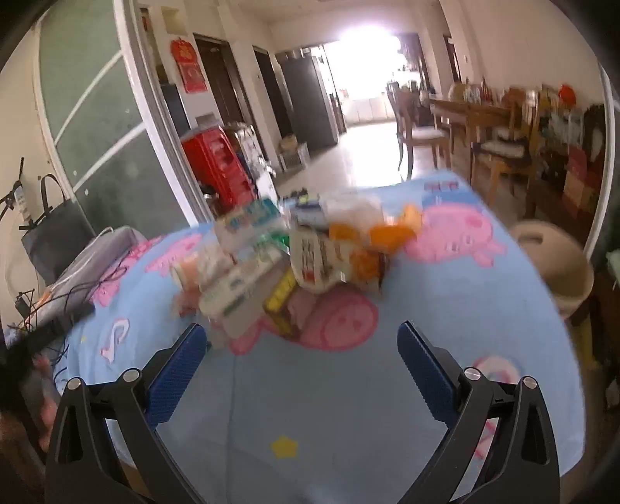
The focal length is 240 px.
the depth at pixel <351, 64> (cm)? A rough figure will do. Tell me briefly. Pixel <351, 64> sits about 381 cm away.
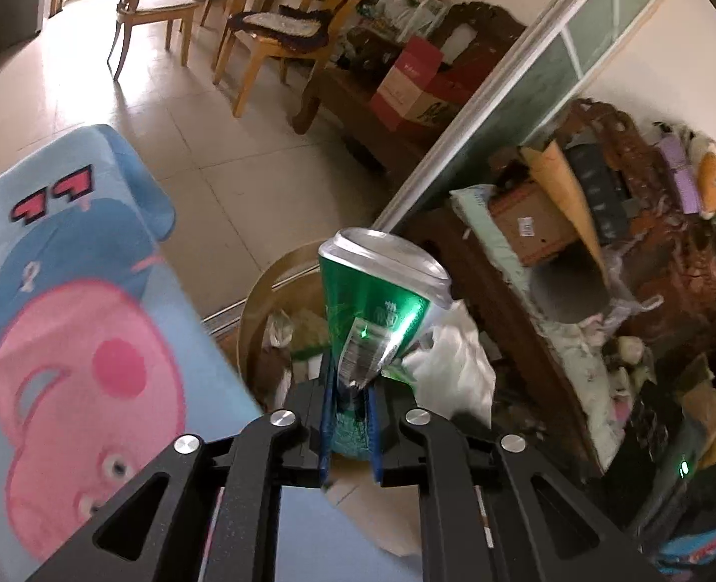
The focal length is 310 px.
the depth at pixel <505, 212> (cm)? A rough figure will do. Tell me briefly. Pixel <505, 212> sits about 84 cm away.
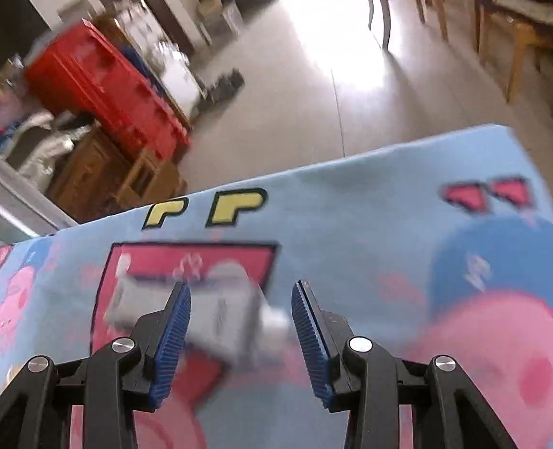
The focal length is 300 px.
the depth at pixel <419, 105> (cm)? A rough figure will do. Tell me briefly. Pixel <419, 105> sits about 121 cm away.
